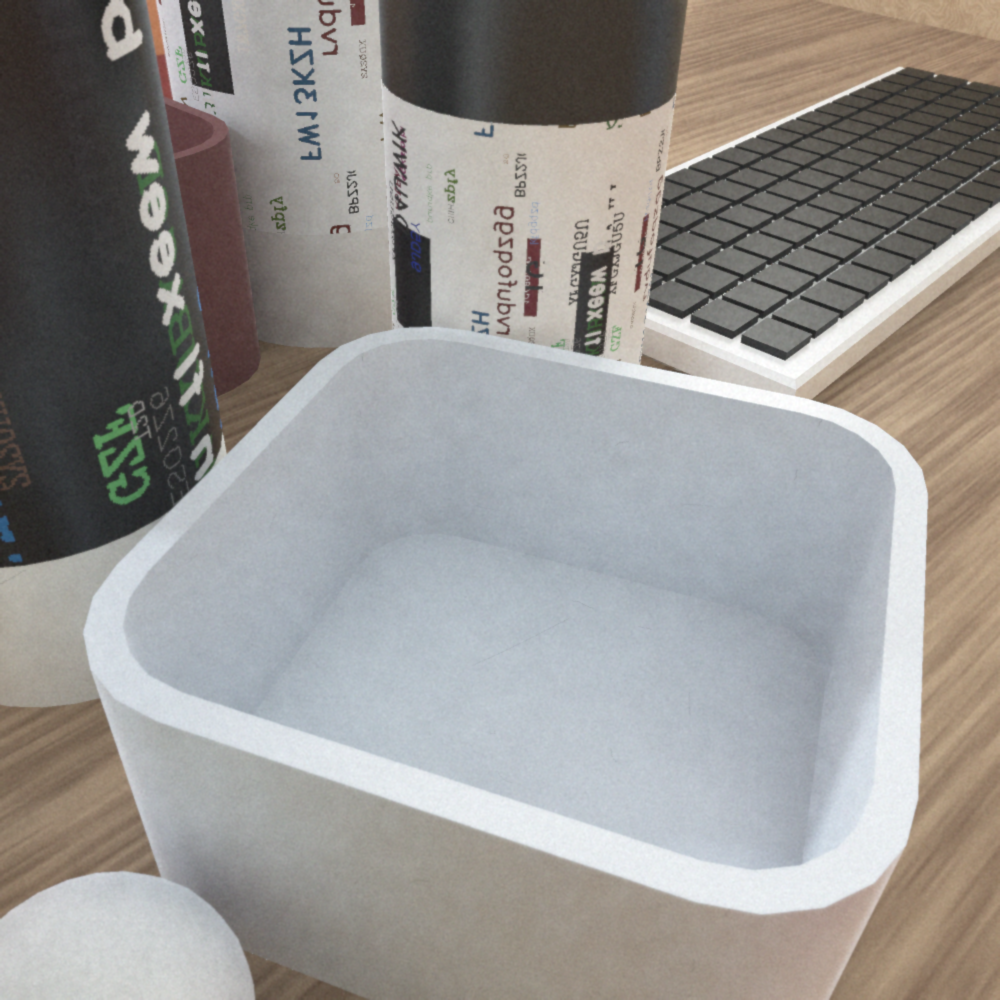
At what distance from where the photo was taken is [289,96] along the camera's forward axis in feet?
0.93

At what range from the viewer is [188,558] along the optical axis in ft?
0.56

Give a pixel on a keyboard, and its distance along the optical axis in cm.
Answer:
(824, 232), 37.8 cm

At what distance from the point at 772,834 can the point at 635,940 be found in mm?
72

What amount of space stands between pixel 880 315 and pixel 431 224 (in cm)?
18.6

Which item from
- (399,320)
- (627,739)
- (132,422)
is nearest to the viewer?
(132,422)

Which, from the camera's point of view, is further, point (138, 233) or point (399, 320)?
point (399, 320)

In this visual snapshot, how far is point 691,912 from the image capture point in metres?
0.12

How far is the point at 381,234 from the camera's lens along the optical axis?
1.036 ft

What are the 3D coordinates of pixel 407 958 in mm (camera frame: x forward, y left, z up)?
(152, 14, -70)

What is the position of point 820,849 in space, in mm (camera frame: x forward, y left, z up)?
(165, -53, -58)

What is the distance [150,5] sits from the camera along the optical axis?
2.86 metres

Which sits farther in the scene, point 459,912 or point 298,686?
point 298,686

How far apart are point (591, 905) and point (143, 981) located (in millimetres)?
58

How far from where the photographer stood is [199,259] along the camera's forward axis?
0.28 metres

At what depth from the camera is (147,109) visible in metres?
0.17

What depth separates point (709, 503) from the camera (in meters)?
0.22

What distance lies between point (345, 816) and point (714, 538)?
121 mm
